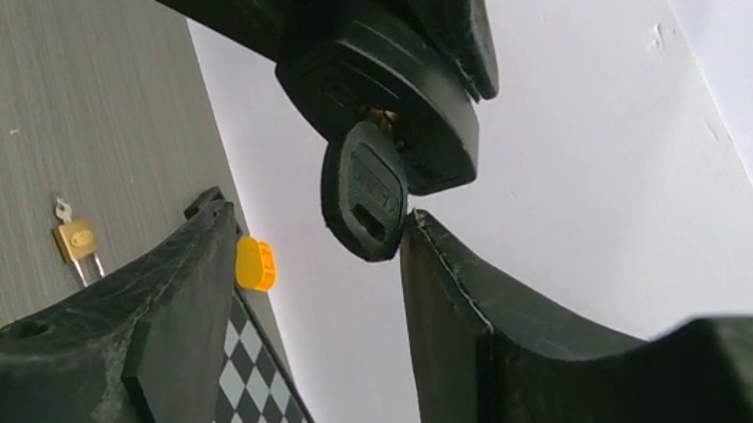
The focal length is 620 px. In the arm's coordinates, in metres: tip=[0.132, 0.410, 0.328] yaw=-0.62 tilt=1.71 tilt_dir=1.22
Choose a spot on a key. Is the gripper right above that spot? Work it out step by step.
Key: at (363, 182)
Where the gripper would land: (315, 210)
Offset right in the picture: about -0.013 m (measured parallel to the ground, though from here the point appears right of the landing spot)
Offset up in the picture: about -0.015 m (measured parallel to the ground, though from here the point appears above the landing spot)
Picture right, in the arm's axes = (cos(yaw), sin(yaw)) = (cos(-0.62), sin(-0.62)) = (0.814, -0.581)
Picture up, in the arm's axes = (-sin(yaw), cos(yaw)) = (0.581, 0.814)
Move = offset right * picture right + offset up * picture up = -0.013 * (0.814, -0.581) + (-0.015) * (0.581, 0.814) = (-0.019, -0.005) m
New position = tip + move = (0.132, 0.410) + (-0.019, -0.005) = (0.113, 0.405) m
Length of the move = sqrt((-0.019)^2 + (-0.005)^2) = 0.01965 m
Lined up (within 0.02 m)? 0.01965 < 0.02, so yes
